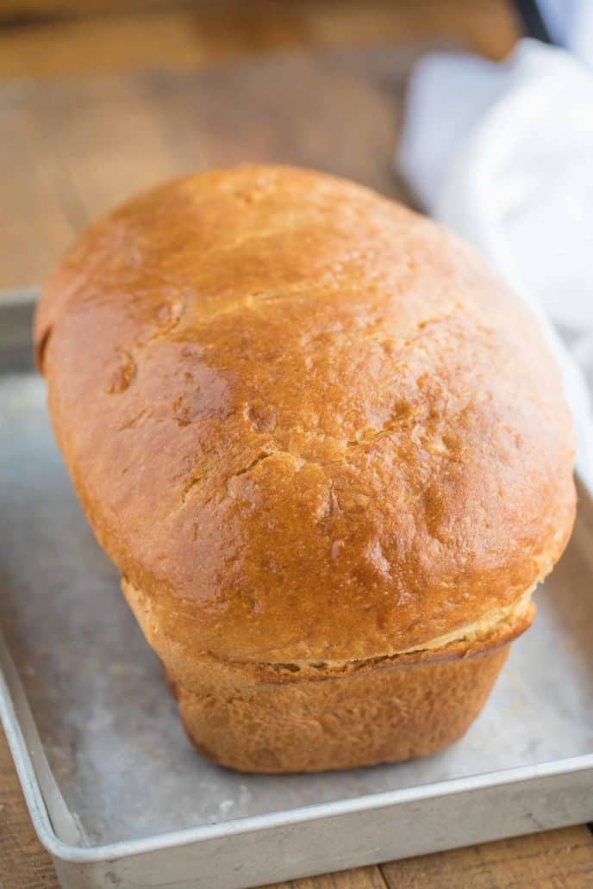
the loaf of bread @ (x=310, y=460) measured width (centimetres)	14
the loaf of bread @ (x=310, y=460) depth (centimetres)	46
